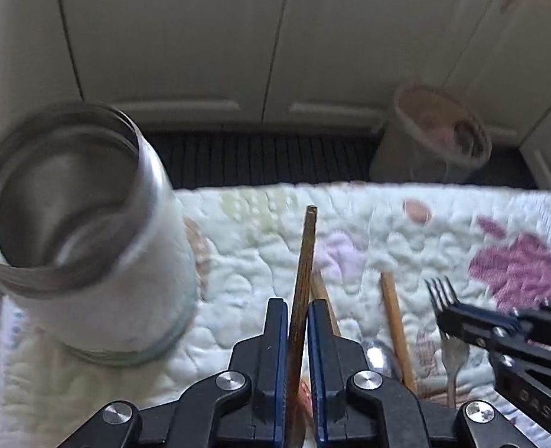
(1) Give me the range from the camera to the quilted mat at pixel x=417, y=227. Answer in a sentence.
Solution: It's 0.278 m away.
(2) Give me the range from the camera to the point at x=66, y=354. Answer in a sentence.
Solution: It's 0.197 m away.
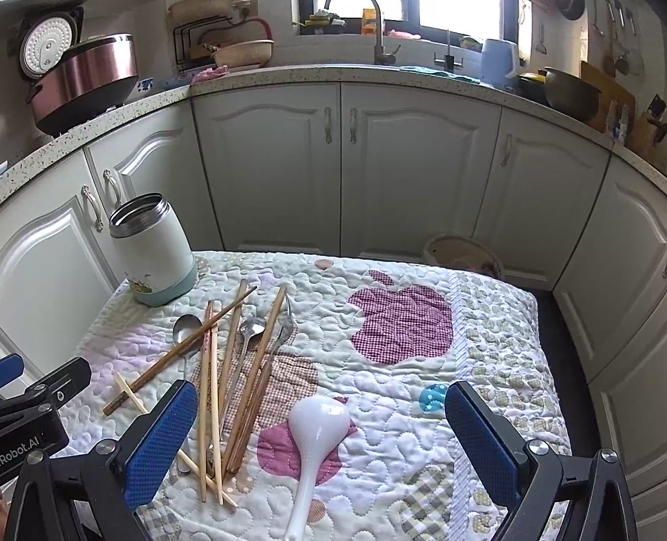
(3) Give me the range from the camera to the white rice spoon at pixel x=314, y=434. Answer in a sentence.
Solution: It's 0.222 m away.
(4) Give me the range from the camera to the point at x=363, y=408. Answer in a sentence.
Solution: It's 0.247 m away.
